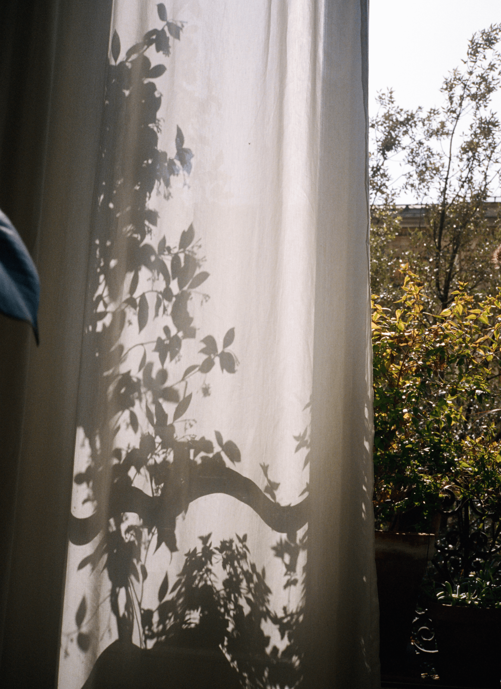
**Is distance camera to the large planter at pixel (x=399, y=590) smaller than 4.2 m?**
yes

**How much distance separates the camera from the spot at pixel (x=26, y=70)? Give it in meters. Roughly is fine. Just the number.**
1.77

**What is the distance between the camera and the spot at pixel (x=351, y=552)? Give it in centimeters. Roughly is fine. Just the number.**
155

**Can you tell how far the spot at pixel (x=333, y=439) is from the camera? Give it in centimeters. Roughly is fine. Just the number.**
161

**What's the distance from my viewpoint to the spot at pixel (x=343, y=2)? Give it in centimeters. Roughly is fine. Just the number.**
173

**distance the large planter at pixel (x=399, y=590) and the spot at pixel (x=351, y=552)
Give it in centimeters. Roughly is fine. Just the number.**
27

